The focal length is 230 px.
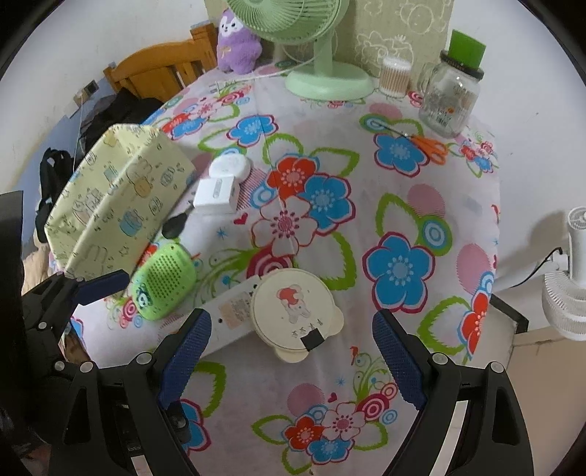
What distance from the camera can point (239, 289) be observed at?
199 millimetres

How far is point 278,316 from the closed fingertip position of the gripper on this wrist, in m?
0.054

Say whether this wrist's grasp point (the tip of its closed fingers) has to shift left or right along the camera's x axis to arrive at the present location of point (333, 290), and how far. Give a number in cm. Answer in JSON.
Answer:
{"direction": "right", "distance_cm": 3.9}

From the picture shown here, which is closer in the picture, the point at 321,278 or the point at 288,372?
the point at 288,372

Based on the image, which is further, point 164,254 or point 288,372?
point 164,254

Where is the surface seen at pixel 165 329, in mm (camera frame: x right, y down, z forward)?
(-125, 78, 188)

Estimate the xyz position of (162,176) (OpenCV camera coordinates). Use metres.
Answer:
(-0.151, -0.087, 0.222)

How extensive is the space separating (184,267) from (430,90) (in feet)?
1.396

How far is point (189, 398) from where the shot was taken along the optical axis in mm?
180

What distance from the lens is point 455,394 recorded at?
47mm

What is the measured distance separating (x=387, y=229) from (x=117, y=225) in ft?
0.961

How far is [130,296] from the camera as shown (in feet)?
0.752

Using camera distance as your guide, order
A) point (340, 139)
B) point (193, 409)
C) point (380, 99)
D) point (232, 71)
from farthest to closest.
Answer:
point (232, 71)
point (380, 99)
point (340, 139)
point (193, 409)

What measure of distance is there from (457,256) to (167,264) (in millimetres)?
330

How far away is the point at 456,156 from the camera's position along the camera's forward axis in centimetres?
25.9

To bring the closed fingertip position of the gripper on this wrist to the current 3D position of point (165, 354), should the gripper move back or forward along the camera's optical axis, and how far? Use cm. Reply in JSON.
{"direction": "back", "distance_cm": 5.8}

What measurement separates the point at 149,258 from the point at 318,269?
0.653 feet

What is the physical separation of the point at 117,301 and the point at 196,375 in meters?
0.152

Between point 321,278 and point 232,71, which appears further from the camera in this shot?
point 232,71

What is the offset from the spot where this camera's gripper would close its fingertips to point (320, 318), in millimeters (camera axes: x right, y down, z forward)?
(24, 21, 56)

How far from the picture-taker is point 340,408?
166 millimetres

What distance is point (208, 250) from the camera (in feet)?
0.784

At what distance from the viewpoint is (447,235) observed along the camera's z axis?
216mm

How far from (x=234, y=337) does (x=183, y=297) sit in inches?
3.02

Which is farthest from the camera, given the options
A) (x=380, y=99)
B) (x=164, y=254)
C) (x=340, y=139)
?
(x=380, y=99)

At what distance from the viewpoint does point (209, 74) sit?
0.438 metres

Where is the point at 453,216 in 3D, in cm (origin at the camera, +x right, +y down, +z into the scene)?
(20.1, -4.2, 22.4)
